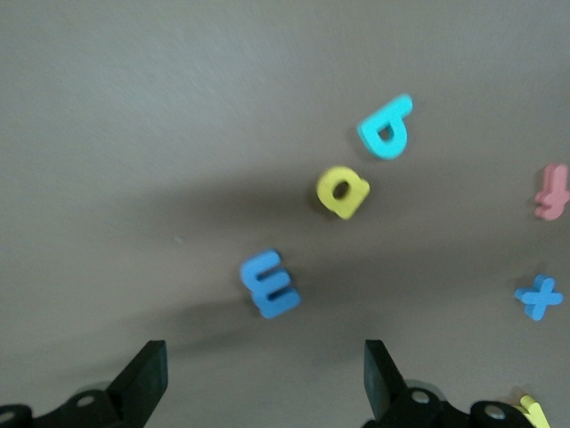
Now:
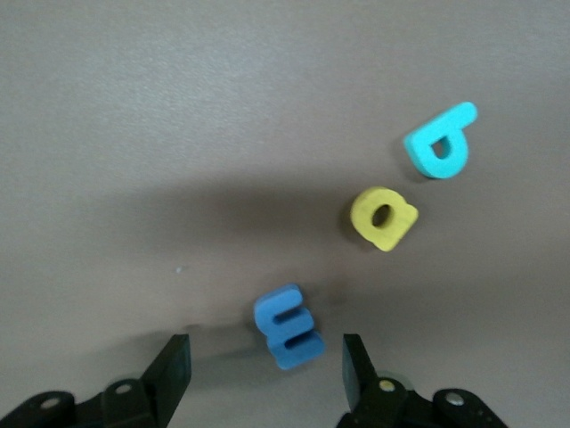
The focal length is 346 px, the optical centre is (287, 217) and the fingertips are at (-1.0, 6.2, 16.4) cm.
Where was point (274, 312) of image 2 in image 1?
[257, 272]
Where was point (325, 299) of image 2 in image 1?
[298, 259]
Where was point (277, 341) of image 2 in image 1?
[260, 295]
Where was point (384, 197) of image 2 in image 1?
[341, 174]
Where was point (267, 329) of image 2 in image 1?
[252, 285]
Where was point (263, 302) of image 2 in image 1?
[247, 264]
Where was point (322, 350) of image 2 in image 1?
[298, 301]
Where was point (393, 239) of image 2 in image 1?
[351, 209]
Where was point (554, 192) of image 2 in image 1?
[479, 167]
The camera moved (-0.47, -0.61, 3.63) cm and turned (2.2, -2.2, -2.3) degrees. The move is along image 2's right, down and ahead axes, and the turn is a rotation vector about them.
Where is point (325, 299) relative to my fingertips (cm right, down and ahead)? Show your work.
Match in image 1: (298, 259)
Lens distortion: small
Corrected for the turn = (298, 259) rotated by (-2.2, 2.2, 2.3) degrees = (309, 273)
Parallax in y = 273 - 299 = -26 px
Pixels from centre = 273 - 217 = 56 px
Depth = (focal length * move down - pixels from centre * move ahead) / parallax = (346 * (-0.61) - 56 * 3.63) / (-26) = (-211.06 - 203.28) / (-26) = -414.34 / (-26) = 15.9 cm
Right of the camera = (x - centre x) * depth / focal length = (325 - 287) * 15.9 / 346 = 1.7 cm
Down from the camera = (y - centre y) * depth / focal length = (299 - 217) * 15.9 / 346 = 3.8 cm
Offset = (right, down, depth) - fingertips = (1.7, 3.8, 15.9) - (-1.0, 6.2, 16.4) = (2.7, -2.4, -0.5) cm
Between the fingers? no
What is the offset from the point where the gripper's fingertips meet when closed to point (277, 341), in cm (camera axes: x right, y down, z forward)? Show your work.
Match in image 1: (260, 295)
Lens distortion: small
Corrected for the turn = (260, 295) rotated by (-2.2, 2.2, 2.3) degrees = (270, 308)
Parallax in y = 308 - 341 = -33 px
Pixels from centre = 308 - 217 = 91 px
Depth = (focal length * move down - pixels from centre * move ahead) / parallax = (346 * (-0.61) - 91 * 3.63) / (-33) = (-211.06 - 330.33) / (-33) = -541.39 / (-33) = 16.4 cm
Right of the camera = (x - centre x) * depth / focal length = (277 - 287) * 16.4 / 346 = -0.5 cm
Down from the camera = (y - centre y) * depth / focal length = (341 - 217) * 16.4 / 346 = 5.9 cm
Offset = (right, down, depth) - fingertips = (-0.5, 5.9, 16.4) - (-1.0, 6.2, 16.4) = (0.5, -0.3, 0.0) cm
Between the fingers? yes
